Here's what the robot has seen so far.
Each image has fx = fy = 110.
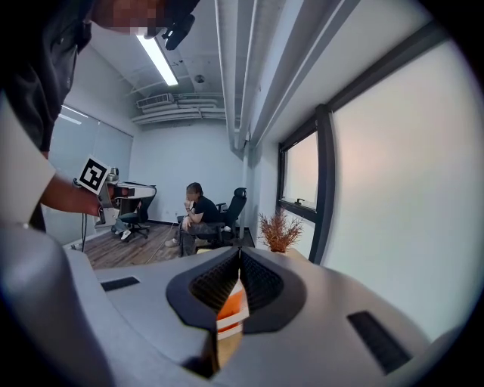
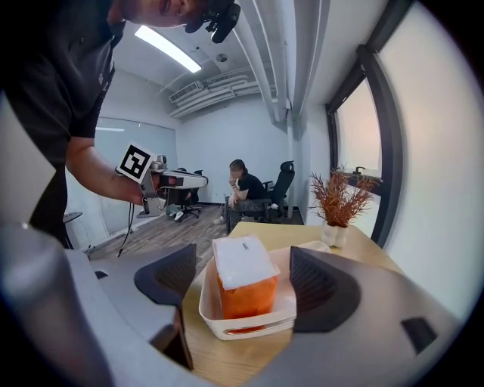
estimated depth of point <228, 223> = 159 cm
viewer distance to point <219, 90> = 197 cm
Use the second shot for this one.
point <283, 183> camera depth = 155 cm
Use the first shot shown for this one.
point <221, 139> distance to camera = 262 cm
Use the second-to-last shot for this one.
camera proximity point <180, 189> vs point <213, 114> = Point <213, 114>
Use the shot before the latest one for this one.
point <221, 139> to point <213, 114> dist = 61 cm
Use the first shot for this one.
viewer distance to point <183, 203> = 266 cm
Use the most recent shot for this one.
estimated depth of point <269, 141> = 236 cm
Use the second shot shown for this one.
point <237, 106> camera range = 240 cm
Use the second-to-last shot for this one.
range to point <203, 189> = 266 cm
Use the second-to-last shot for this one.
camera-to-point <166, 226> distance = 255 cm
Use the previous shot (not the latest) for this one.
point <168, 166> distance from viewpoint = 256 cm
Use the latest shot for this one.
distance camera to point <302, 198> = 193 cm
